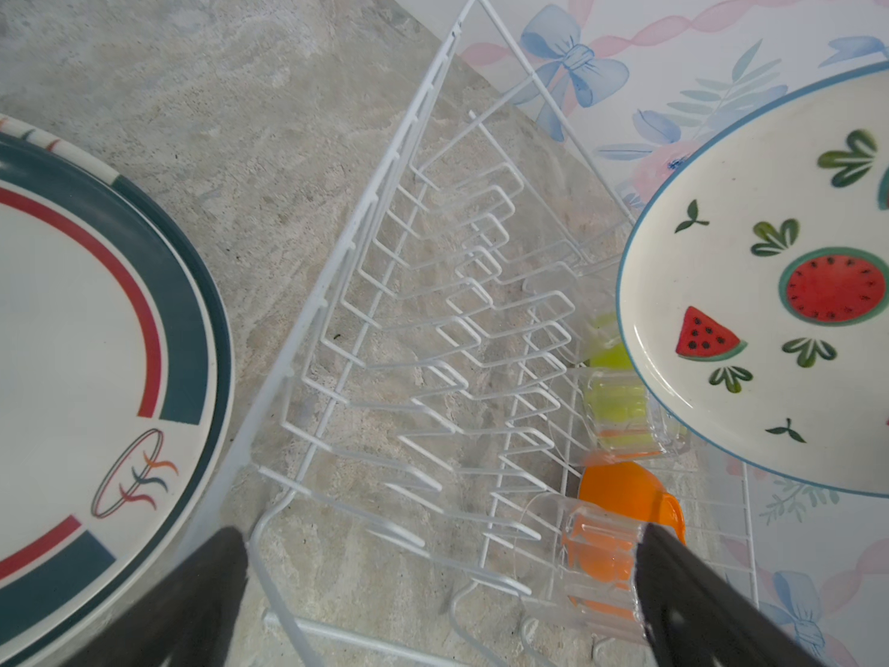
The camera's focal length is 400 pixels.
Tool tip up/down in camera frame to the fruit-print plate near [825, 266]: up
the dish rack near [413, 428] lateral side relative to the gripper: left
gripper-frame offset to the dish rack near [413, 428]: 1.8 cm to the left, 11.1 cm down, 16.6 cm forward
